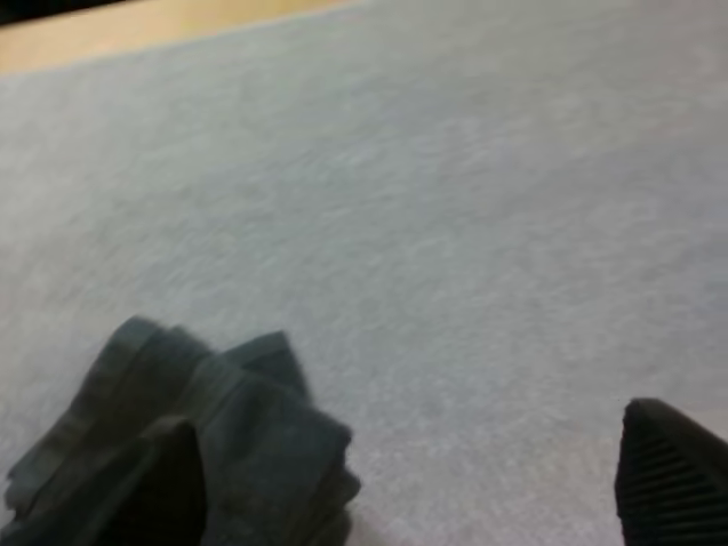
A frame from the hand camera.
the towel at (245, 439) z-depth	15.1 inches
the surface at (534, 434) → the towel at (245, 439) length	7.4 inches
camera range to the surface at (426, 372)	18.6 inches
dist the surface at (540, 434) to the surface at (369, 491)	4.6 inches
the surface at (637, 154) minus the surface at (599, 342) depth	2.9 inches
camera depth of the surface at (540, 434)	17.7 inches
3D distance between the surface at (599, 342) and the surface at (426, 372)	4.8 inches
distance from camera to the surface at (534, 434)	17.8 inches
